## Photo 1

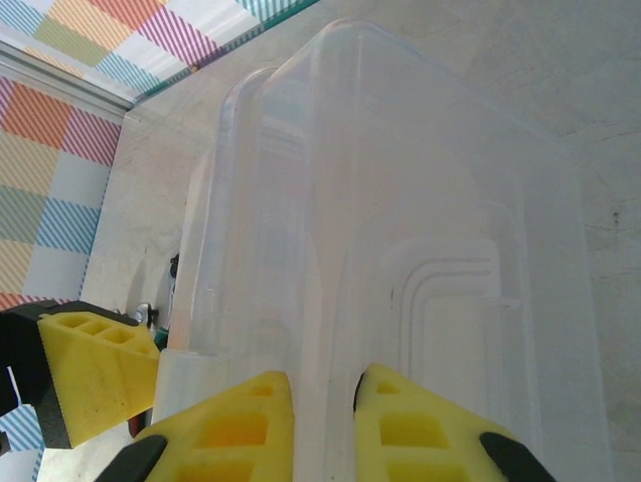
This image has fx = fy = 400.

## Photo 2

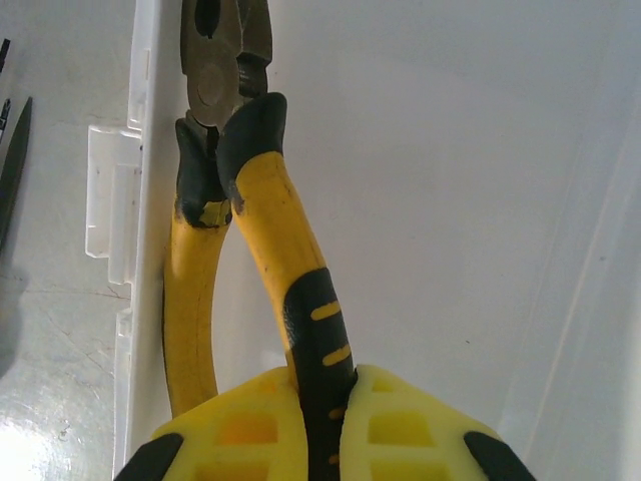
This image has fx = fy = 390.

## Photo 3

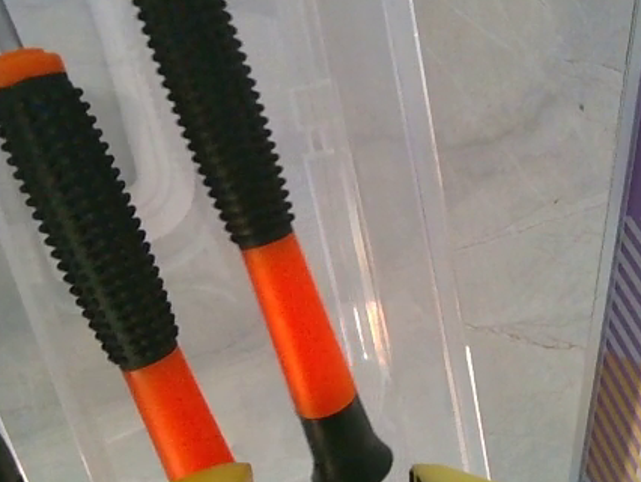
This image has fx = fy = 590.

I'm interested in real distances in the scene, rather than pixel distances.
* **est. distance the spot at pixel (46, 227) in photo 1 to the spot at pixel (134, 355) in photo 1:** 26.9 in.
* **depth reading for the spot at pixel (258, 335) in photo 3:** 8.9 in.
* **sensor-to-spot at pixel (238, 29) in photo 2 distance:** 3.4 in.
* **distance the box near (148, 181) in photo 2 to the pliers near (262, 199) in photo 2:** 1.4 in.
